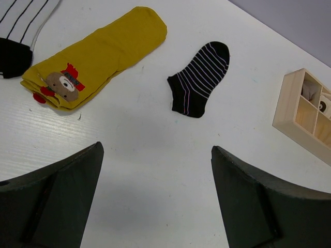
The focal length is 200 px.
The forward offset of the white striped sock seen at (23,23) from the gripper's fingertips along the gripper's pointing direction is twenty-three centimetres.
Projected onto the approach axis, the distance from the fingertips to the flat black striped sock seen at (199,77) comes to twenty-seven centimetres.
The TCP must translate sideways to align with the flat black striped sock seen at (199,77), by eight centimetres right.
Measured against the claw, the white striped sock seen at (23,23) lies left.
